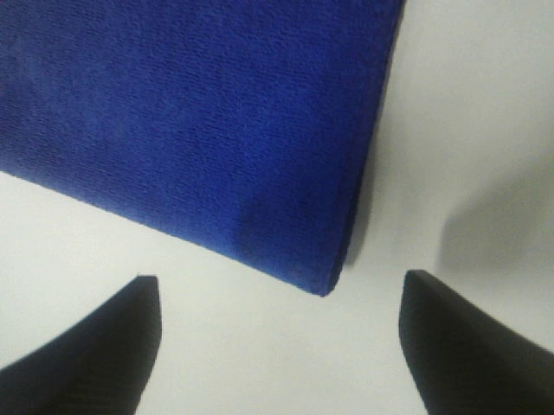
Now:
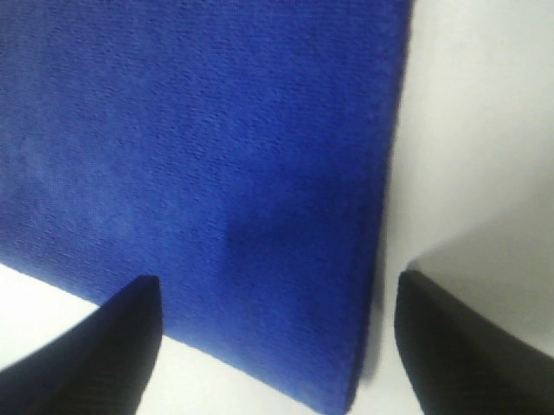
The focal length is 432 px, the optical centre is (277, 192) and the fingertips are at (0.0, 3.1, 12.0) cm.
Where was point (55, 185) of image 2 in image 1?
[48, 86]
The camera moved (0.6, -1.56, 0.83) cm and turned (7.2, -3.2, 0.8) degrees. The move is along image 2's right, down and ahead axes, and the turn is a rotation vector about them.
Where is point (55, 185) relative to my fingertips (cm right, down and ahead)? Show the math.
Same point in image 1: (48, 86)
Lens distortion: small
With the camera's turn undone = (48, 86) rotated by (-7.2, 3.2, -0.8) degrees = (82, 147)
Parallax in y = 147 - 185 = -38 px
Pixels from centre = 147 - 192 = -45 px
Depth = (focal length × move down - pixels from centre × move ahead) / parallax = (432 × (-1.56) - (-45) × 0.83) / (-38) = (-673.92 - (-37.35)) / (-38) = -636.57 / (-38) = 16.8 cm
Right of the camera = (x - centre x) × depth / focal length = (55 - 277) × 16.8 / 432 = -8.6 cm
Down from the camera = (y - centre y) × depth / focal length = (185 - 192) × 16.8 / 432 = -0.3 cm
From the fingertips = (right, down, depth) - fingertips = (-8.6, -0.3, 16.8) - (0.0, 3.1, 12.0) = (-8.6, -3.4, 4.8) cm
Would closing now pinch that exact spot? no
